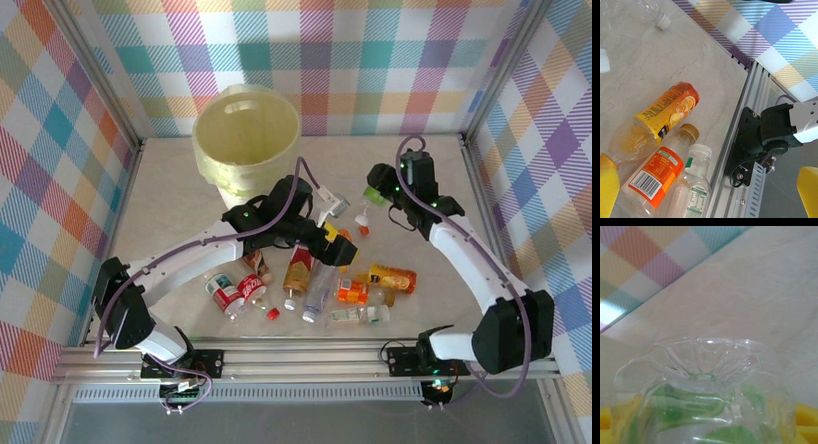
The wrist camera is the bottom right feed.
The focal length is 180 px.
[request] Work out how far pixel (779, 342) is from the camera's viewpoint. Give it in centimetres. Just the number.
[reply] 30.1
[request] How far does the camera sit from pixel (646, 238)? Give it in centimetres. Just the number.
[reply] 39.6
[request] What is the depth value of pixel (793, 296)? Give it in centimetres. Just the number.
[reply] 31.2
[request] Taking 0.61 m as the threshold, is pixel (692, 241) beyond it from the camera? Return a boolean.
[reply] False
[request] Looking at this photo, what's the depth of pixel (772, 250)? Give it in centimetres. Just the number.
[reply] 36.2
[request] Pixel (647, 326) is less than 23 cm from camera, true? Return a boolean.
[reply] False
